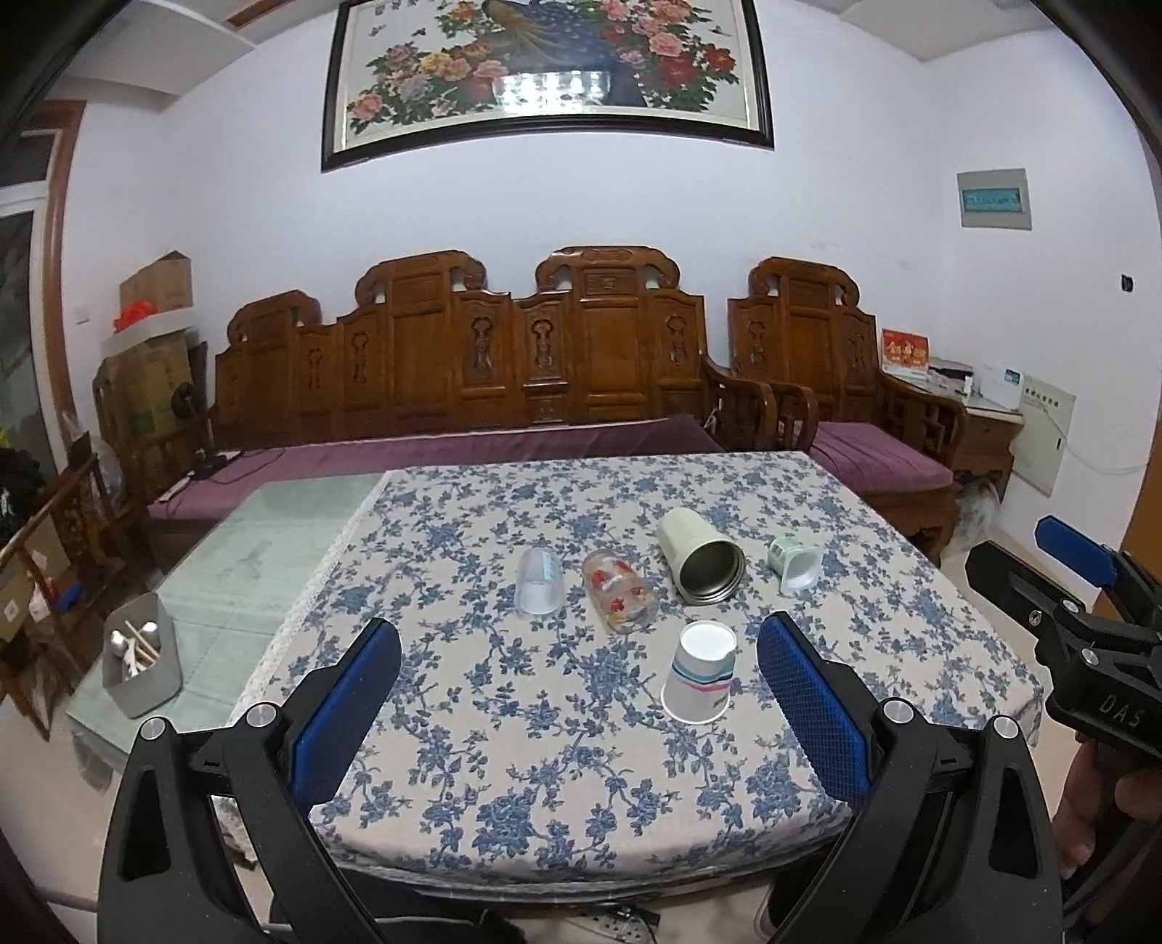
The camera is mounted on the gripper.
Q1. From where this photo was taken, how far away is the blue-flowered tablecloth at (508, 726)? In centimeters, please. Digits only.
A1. 38.4

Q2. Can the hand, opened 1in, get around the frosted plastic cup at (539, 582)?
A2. no

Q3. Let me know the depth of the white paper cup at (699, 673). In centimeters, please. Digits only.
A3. 35.6

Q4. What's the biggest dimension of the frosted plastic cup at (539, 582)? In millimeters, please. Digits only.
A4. 89

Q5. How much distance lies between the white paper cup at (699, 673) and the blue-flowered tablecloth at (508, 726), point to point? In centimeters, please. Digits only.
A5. 18.7

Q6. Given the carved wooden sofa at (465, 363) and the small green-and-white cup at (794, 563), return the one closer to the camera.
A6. small green-and-white cup

